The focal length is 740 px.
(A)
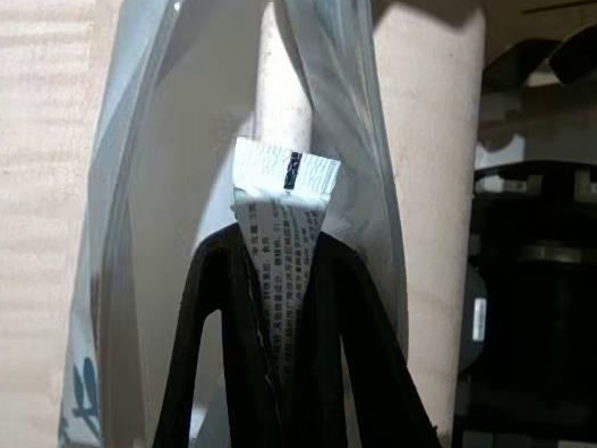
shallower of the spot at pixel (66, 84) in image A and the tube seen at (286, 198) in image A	The tube seen at (286, 198) in image A.
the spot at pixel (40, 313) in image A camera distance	22.3 cm.
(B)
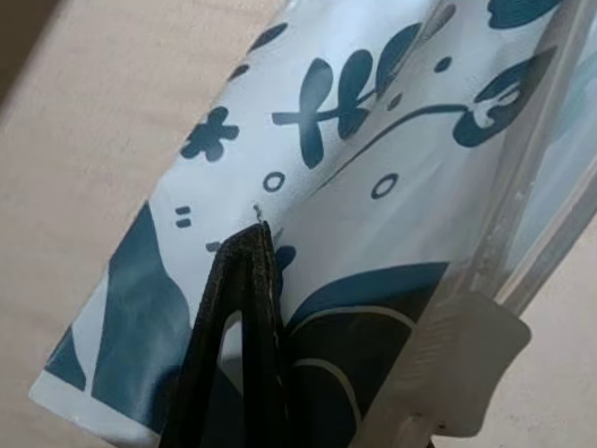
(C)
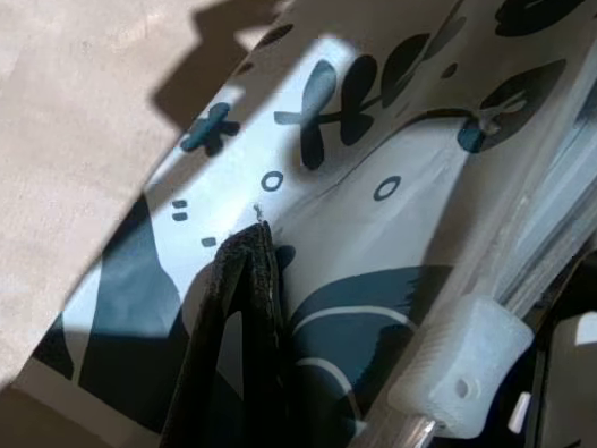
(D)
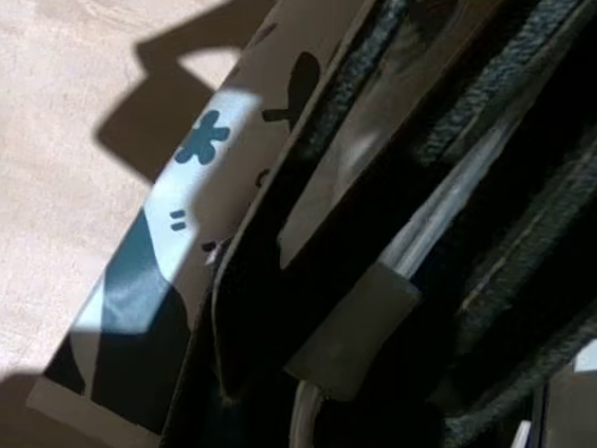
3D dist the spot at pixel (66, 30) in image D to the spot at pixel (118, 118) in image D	3.2 cm.
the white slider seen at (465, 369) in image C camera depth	6.6 cm.
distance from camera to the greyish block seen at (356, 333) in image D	6.4 cm.
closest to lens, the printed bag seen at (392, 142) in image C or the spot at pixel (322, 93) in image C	The printed bag seen at (392, 142) in image C.
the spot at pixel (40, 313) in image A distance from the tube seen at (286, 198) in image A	14.0 cm.
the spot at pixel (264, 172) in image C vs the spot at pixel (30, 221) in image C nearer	The spot at pixel (264, 172) in image C.
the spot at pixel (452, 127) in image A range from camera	24.9 cm.
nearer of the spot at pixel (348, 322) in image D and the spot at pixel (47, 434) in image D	The spot at pixel (348, 322) in image D.
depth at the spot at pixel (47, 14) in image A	23.7 cm.
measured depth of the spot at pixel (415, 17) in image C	14.5 cm.
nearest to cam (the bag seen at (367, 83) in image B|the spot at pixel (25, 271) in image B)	The bag seen at (367, 83) in image B.
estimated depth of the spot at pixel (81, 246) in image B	17.7 cm.
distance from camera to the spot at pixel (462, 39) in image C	12.8 cm.
